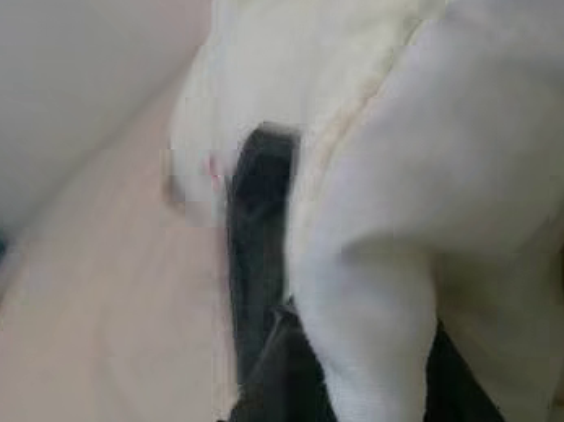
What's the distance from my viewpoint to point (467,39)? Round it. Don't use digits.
Three inches
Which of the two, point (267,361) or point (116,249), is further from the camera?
Point (116,249)
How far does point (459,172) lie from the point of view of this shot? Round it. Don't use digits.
Three inches
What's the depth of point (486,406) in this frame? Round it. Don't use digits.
Three inches
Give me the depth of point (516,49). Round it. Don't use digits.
Three inches
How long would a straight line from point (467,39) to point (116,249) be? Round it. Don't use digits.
Twenty-eight inches
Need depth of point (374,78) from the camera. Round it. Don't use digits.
Three inches
